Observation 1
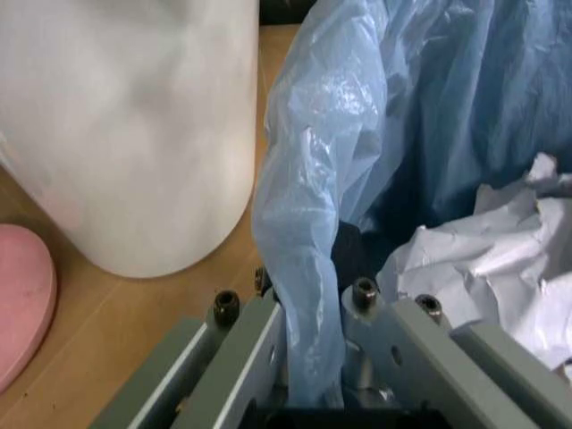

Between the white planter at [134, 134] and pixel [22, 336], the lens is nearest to the white planter at [134, 134].
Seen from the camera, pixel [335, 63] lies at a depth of 4.1 in.
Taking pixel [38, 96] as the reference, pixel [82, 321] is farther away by 7.6 in.
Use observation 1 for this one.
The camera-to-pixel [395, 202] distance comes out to 8.6 in.
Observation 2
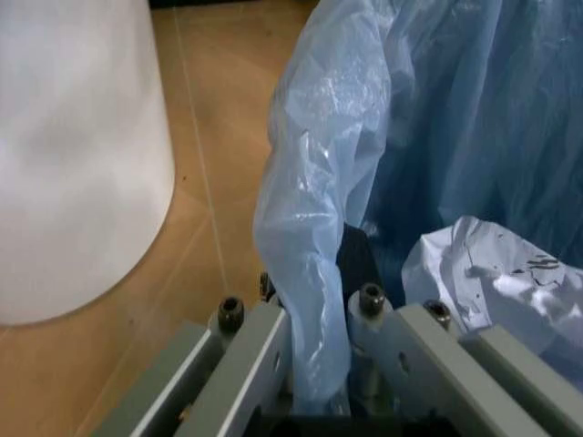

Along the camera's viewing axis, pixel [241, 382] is 2.6 in out.
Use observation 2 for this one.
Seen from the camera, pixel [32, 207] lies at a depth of 10.3 in.
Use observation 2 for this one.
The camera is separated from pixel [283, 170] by 3.6 in.
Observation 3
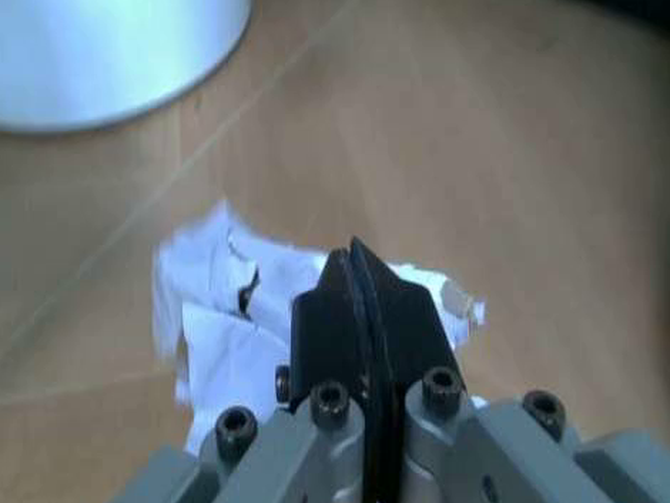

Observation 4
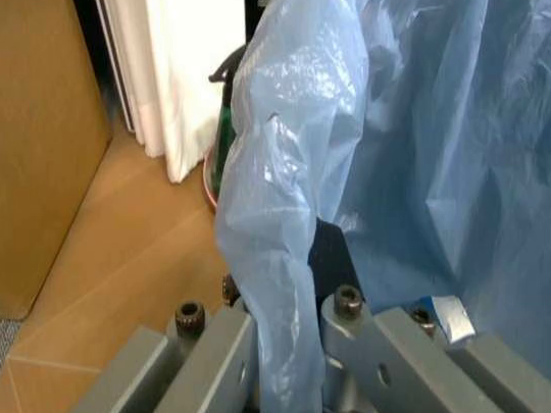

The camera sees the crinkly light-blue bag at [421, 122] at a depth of 7.7 in.
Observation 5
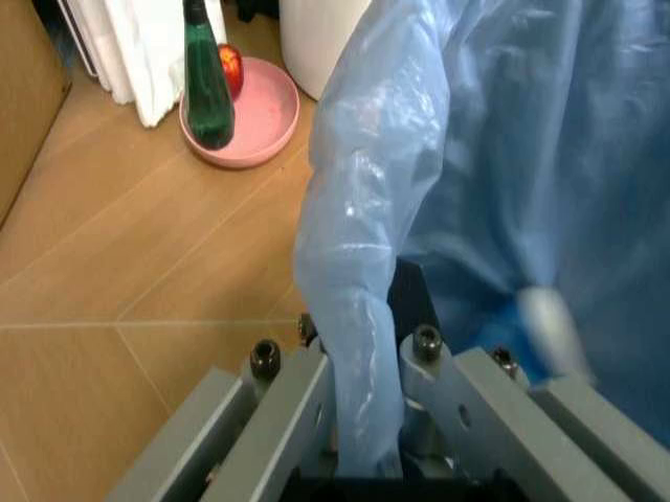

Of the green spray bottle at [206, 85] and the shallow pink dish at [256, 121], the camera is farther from the shallow pink dish.
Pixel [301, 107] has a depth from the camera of 25.7 in.
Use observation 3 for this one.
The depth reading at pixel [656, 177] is 16.1 in.
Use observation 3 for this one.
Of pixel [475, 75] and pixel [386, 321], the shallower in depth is pixel [386, 321].
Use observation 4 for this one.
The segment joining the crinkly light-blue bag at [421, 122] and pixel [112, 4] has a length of 19.8 in.
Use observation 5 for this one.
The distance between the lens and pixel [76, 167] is 21.4 in.
